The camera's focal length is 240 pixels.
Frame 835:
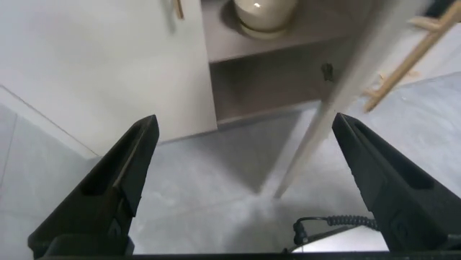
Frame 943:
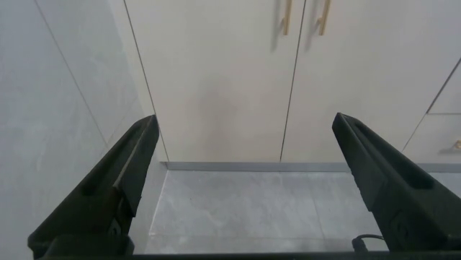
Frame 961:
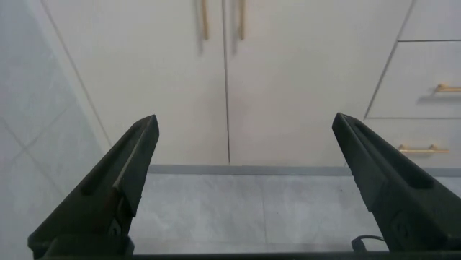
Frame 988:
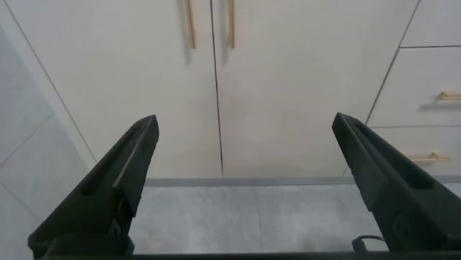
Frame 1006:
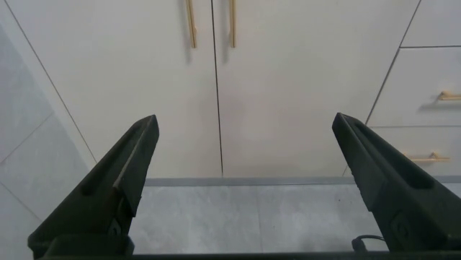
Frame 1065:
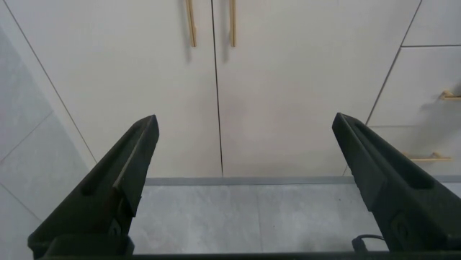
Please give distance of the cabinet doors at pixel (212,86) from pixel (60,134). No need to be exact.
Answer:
17 inches.
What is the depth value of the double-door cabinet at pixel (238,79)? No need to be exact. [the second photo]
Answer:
25 inches.
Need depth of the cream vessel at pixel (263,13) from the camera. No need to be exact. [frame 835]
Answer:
21 inches.
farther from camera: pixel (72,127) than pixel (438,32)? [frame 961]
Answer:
Yes.
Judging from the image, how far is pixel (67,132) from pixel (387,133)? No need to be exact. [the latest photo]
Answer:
35 inches.
